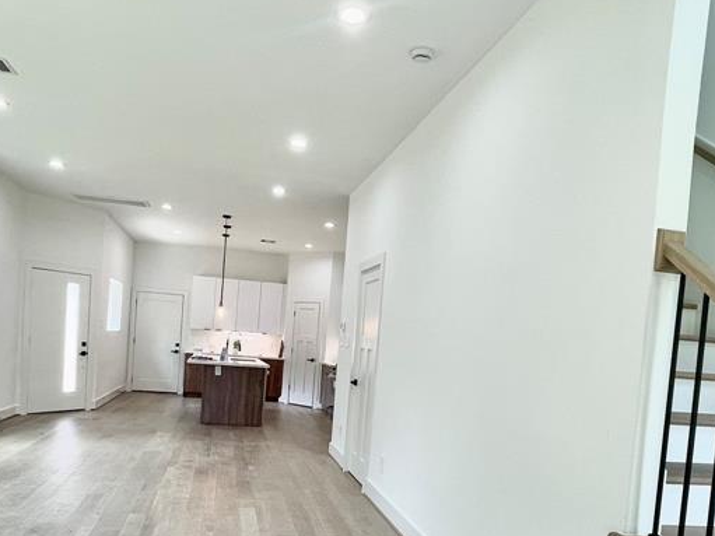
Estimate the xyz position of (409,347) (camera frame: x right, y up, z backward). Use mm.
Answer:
(345, -577, -4055)

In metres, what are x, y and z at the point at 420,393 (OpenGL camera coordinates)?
(0.39, -0.83, -3.74)

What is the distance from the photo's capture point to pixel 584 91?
95.6 inches

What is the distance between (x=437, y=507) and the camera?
3.23 meters

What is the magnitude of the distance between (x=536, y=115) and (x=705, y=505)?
1709 millimetres

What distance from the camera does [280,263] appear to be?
11696 mm

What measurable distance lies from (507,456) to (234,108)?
3.04 metres

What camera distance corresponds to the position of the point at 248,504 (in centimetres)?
413

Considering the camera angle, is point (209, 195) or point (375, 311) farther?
point (209, 195)

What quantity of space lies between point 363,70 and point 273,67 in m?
0.52

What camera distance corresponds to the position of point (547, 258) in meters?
2.48

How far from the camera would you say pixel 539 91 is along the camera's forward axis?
110 inches

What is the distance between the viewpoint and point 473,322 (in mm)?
3074

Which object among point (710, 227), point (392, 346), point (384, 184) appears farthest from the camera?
point (384, 184)

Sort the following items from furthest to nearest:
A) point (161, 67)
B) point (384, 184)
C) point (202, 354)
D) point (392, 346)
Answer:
point (202, 354), point (384, 184), point (392, 346), point (161, 67)

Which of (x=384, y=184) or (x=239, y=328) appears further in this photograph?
(x=239, y=328)

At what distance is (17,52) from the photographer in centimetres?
367

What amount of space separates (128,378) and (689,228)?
9648mm

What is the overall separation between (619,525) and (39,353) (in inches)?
292

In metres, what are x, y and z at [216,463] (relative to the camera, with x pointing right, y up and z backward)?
(-1.35, -1.89, -5.36)

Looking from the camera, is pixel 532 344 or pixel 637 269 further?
pixel 532 344

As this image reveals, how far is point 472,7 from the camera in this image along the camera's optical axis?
9.82 feet

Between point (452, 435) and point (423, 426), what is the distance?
1.56 feet
